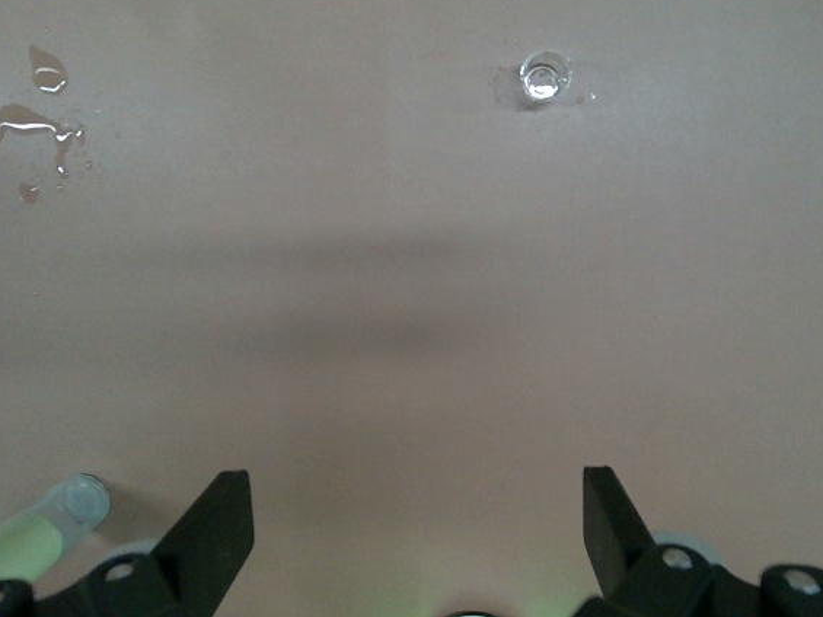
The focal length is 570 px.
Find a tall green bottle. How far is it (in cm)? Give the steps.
Location: (44, 536)
Opposite edges: (27, 507), (61, 554)
Apparent size = sqrt((61 - 27)**2 + (554 - 507)**2) = 58 px
Physical size ~ 7.0 cm
Depth = focal length * physical size / apparent size = 570 * 7.0 / 58 = 68.8 cm
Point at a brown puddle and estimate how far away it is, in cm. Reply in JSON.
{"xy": [21, 115], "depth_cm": 63.7}
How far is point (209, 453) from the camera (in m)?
0.701
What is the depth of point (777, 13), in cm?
55.5
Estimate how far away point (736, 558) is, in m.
0.669
